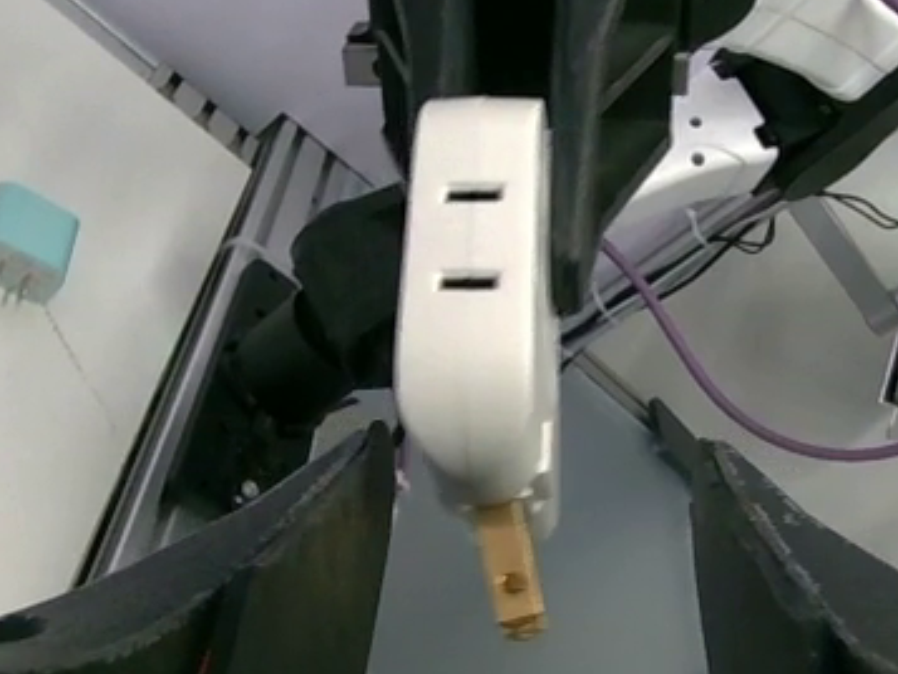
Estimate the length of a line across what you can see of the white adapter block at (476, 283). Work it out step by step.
Physical size ≈ 5.6 cm
Endpoints: (476, 99), (476, 506)
Apparent size = 506 − 99 = 407 px
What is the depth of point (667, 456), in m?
1.006
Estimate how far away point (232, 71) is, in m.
0.742
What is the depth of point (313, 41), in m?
0.731
